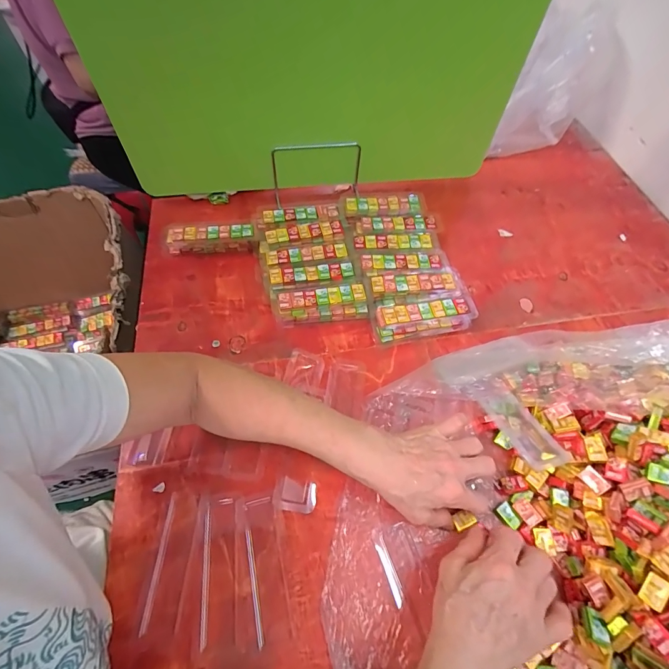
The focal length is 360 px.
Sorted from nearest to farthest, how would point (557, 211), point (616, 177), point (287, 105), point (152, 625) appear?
point (152, 625) < point (287, 105) < point (557, 211) < point (616, 177)

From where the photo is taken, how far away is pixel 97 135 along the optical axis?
3.283ft

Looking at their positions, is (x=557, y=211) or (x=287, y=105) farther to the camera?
(x=557, y=211)

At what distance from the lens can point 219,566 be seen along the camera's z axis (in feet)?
1.183

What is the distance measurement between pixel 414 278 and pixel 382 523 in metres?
0.321

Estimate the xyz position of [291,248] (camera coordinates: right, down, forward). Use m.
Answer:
(-0.066, -0.131, 0.547)

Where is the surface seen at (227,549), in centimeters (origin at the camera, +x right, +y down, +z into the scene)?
(-10.9, 21.9, 36.8)

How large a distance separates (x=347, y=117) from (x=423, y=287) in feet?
0.989

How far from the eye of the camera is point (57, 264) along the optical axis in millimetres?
794

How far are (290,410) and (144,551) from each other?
0.208m

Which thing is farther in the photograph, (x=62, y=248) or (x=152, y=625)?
(x=62, y=248)

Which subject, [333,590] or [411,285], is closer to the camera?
[333,590]

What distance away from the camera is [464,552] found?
330mm

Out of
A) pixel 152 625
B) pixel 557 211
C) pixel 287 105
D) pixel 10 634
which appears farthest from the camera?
pixel 557 211

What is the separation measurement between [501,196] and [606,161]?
0.272 m

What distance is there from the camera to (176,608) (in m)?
0.341

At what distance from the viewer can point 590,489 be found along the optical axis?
373 mm

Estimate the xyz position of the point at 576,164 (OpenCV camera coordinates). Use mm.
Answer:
(498, -351, 741)

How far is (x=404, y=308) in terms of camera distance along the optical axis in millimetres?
494

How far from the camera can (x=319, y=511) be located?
389mm

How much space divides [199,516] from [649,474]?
1.503 ft

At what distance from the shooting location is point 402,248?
1.826 ft

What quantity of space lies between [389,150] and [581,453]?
2.045 ft
